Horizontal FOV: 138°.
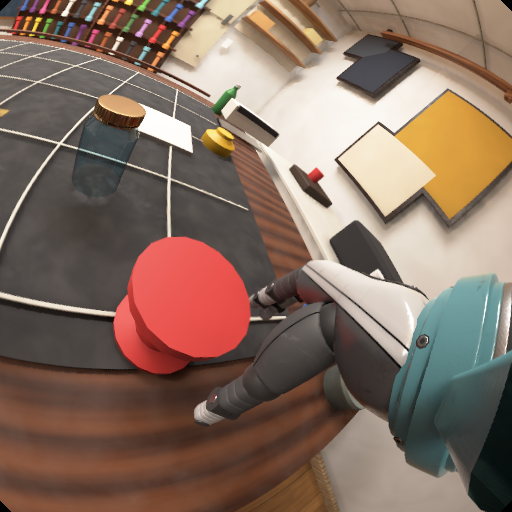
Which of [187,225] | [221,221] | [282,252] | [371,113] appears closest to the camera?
[187,225]

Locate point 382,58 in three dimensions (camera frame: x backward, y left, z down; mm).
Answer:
(-1018, -1078, -1683)

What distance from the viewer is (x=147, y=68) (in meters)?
1.351

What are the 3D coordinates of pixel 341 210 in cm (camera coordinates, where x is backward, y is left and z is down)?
(-130.9, -56.4, -30.0)

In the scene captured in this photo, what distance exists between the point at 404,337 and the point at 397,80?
6.625ft

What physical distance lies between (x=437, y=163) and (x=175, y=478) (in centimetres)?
145.6

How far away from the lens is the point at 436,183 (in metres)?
0.801

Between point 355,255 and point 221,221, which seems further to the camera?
point 355,255

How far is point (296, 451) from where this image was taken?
0.639 ft

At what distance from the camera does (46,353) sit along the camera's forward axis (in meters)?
0.099

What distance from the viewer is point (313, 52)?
153.6cm

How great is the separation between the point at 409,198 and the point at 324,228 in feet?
1.887

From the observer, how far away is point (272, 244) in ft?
1.506

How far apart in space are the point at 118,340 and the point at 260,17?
2416 mm

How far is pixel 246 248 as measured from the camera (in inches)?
14.71

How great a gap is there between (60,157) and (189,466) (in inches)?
15.95

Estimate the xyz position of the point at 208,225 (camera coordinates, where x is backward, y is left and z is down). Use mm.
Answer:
(-338, 77, -49)

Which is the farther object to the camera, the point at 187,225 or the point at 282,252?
the point at 282,252

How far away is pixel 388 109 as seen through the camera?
108.4 centimetres

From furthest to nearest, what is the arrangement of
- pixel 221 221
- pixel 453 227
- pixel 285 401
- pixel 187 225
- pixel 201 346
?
pixel 453 227
pixel 221 221
pixel 187 225
pixel 285 401
pixel 201 346

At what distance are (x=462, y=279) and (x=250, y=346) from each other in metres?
0.250

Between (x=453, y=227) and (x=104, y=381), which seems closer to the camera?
(x=104, y=381)

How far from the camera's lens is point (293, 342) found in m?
0.080
